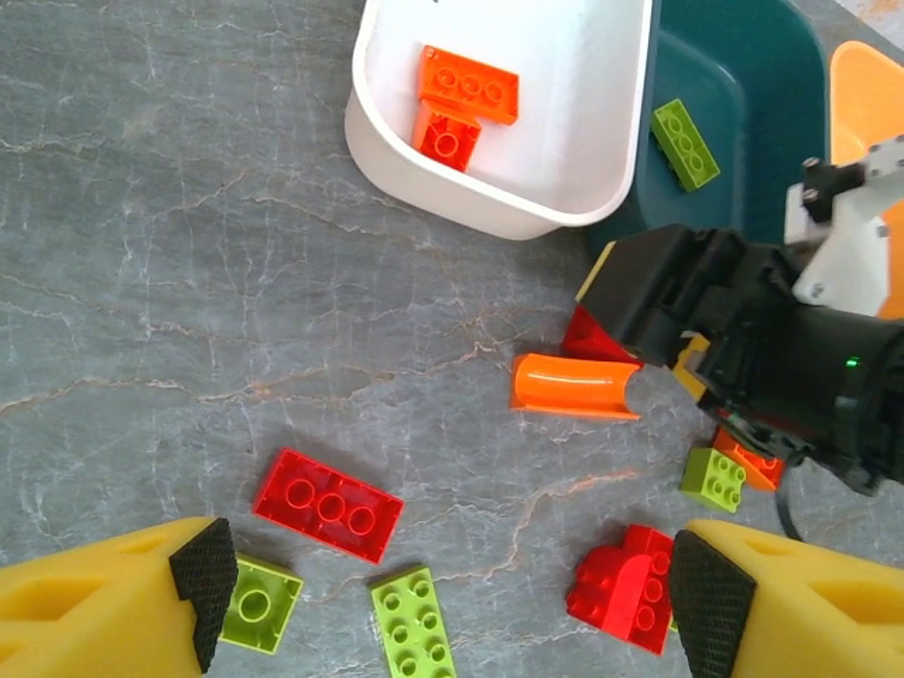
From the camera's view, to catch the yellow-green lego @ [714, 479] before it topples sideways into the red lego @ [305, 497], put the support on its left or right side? left
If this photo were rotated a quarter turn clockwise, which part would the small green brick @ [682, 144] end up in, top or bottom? bottom
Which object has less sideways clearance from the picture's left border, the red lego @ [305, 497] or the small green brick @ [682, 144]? the red lego
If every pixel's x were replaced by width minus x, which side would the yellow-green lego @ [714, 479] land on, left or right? left
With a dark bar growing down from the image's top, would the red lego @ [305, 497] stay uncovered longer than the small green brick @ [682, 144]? yes
